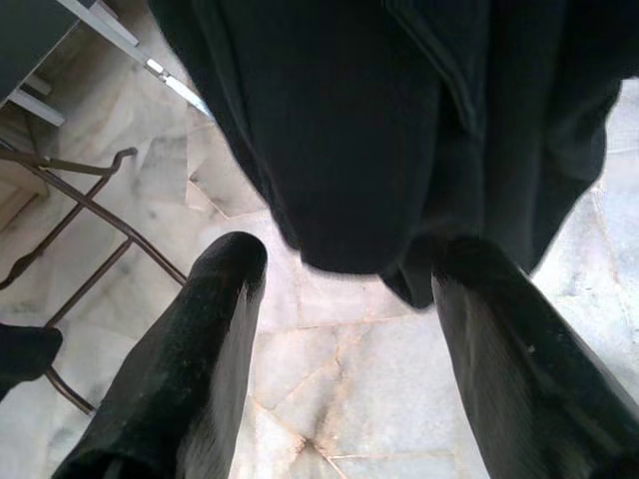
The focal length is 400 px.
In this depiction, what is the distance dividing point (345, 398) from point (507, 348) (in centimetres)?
73.3

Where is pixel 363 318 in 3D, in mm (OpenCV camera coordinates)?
(85, 145, 767)

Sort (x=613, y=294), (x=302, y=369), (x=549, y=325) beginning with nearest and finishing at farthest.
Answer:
(x=549, y=325)
(x=613, y=294)
(x=302, y=369)

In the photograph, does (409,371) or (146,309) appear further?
(146,309)

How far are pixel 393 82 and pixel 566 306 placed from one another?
27.45 inches

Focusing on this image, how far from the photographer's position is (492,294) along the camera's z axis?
0.071 m

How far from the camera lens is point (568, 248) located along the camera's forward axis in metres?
0.664

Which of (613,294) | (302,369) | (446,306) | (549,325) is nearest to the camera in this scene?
(549,325)

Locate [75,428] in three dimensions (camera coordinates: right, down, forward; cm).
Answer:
(-59.9, 45.3, 97.2)

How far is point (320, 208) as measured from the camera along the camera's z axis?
9.5 centimetres

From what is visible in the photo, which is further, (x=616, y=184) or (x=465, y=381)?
(x=616, y=184)

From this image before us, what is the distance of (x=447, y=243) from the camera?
90mm

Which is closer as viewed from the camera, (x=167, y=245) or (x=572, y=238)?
(x=572, y=238)

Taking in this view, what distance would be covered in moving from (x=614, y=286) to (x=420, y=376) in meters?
0.340

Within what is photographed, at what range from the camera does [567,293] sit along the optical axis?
0.648m

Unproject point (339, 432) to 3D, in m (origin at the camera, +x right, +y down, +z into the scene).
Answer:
(0.037, 0.348, 0.732)

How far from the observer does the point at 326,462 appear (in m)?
0.726

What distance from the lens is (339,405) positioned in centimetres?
74.4

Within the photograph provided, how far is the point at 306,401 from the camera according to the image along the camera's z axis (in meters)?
0.768

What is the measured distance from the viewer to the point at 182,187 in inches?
41.02

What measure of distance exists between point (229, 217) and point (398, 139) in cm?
89.7

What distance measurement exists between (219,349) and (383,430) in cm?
72.6

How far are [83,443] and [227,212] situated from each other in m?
0.924
